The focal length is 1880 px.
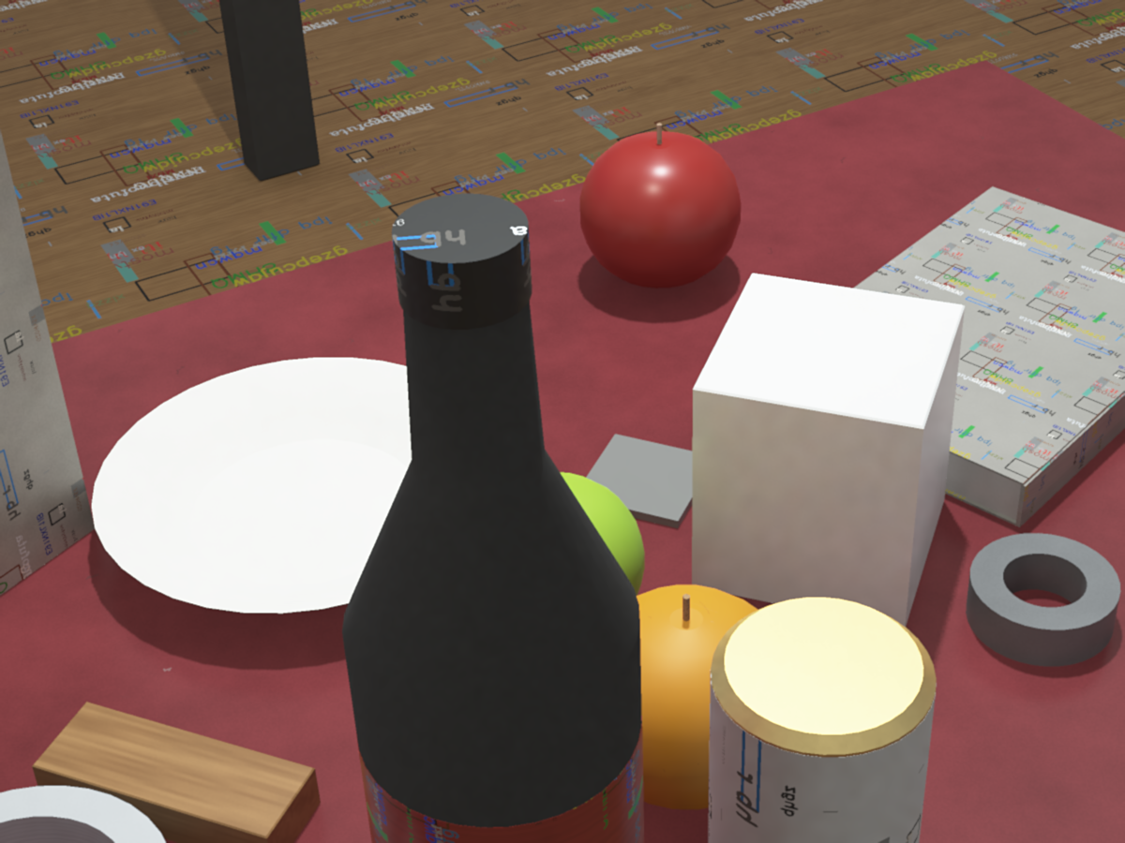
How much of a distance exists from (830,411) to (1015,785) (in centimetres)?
15.0

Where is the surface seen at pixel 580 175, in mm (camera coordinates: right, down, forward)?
(25, -341, 2613)

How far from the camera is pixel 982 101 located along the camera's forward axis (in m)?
1.103

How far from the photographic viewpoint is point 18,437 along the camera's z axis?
757mm

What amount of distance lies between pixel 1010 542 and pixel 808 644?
0.220m

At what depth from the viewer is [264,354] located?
916mm

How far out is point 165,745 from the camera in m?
0.680

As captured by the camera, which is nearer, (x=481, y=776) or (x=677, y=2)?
(x=481, y=776)

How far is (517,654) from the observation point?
447 mm

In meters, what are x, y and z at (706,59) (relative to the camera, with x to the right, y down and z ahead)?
(0.221, -0.557, 2.895)

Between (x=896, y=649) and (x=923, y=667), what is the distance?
0.010 meters

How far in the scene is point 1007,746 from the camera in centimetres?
69.0

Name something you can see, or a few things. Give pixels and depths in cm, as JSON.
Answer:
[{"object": "tile", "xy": [647, 479], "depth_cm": 81.9}]

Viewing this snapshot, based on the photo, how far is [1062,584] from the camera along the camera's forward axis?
751mm

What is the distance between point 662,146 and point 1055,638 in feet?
1.072

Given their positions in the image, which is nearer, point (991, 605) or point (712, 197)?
point (991, 605)

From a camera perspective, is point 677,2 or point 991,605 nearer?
point 991,605

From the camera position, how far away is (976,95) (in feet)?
3.641
